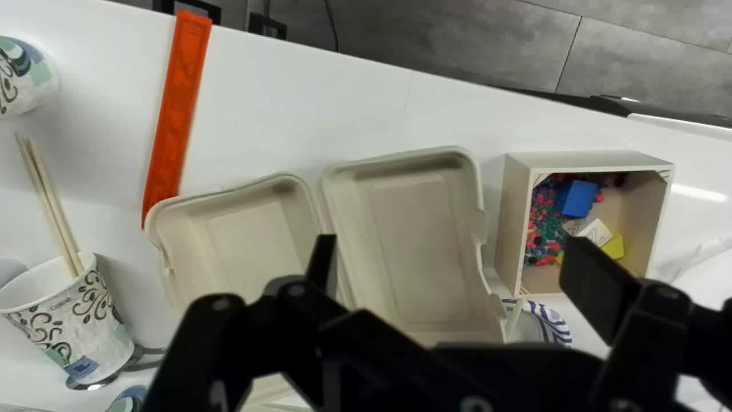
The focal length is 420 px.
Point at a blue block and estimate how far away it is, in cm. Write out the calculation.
Location: (575, 196)
Opposite edges: (570, 215), (580, 180)
Size in pixels = sqrt((580 - 570)^2 + (215 - 180)^2) = 36 px
Physical size ≈ 3.6 cm
Depth = focal length * physical size / size in pixels = 420 * 3.6 / 36 = 42.0 cm
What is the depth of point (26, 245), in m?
0.444
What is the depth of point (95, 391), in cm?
51.2
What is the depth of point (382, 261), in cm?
42.7
